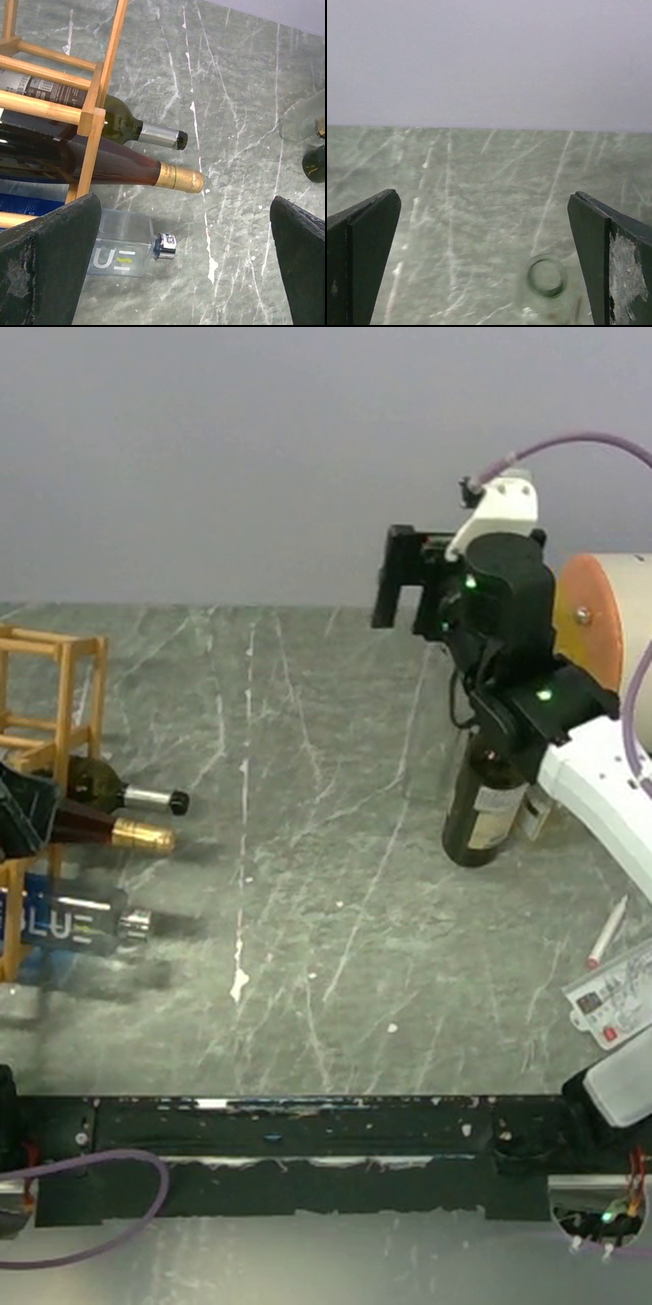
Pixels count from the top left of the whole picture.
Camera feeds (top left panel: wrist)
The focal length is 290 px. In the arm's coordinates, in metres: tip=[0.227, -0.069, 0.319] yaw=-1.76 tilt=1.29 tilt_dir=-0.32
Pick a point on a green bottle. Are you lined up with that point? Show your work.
Green bottle: at (120, 125)
Spot straight below the gripper: (110, 241)
Gap right in the image ~ -0.004 m
Gap up in the image ~ 0.147 m
Image right, in the arm's axes = (cos(yaw), sin(yaw)) = (cos(-1.76), sin(-1.76)) = (-0.188, -0.982)
Image up, in the arm's axes = (-sin(yaw), cos(yaw)) = (0.982, -0.188)
Move = gap right * image right + gap up * image up = -0.004 * (-0.188, -0.982) + 0.147 * (0.982, -0.188) = (0.145, -0.024) m
Goal = tip + move = (0.227, -0.069) + (0.145, -0.024) = (0.372, -0.093) m
Length of the move = sqrt(0.145**2 + (-0.024)**2) = 0.147 m
Lined up (within 0.02 m)? 0.147 >= 0.02, so no
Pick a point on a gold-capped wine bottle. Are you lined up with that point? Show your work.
Gold-capped wine bottle: at (113, 169)
Spot straight below the gripper: (110, 241)
Gap right in the image ~ -0.012 m
Gap up in the image ~ 0.068 m
Image right, in the arm's axes = (cos(yaw), sin(yaw)) = (cos(-1.76), sin(-1.76)) = (-0.188, -0.982)
Image up, in the arm's axes = (-sin(yaw), cos(yaw)) = (0.982, -0.188)
Move = gap right * image right + gap up * image up = -0.012 * (-0.188, -0.982) + 0.068 * (0.982, -0.188) = (0.069, -0.001) m
Goal = tip + move = (0.227, -0.069) + (0.069, -0.001) = (0.296, -0.070) m
Length of the move = sqrt(0.069**2 + (-0.001)**2) = 0.069 m
Lined up (within 0.02 m)? 0.069 >= 0.02, so no
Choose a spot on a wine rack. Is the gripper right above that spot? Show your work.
Wine rack: at (89, 122)
Spot straight below the gripper: (110, 241)
Gap right in the image ~ -0.047 m
Gap up in the image ~ 0.071 m
Image right, in the arm's axes = (cos(yaw), sin(yaw)) = (cos(-1.76), sin(-1.76)) = (-0.188, -0.982)
Image up, in the arm's axes = (-sin(yaw), cos(yaw)) = (0.982, -0.188)
Move = gap right * image right + gap up * image up = -0.047 * (-0.188, -0.982) + 0.071 * (0.982, -0.188) = (0.079, 0.033) m
Goal = tip + move = (0.227, -0.069) + (0.079, 0.033) = (0.306, -0.036) m
Length of the move = sqrt(0.079**2 + 0.033**2) = 0.086 m
Lined up (within 0.02 m)? 0.086 >= 0.02, so no
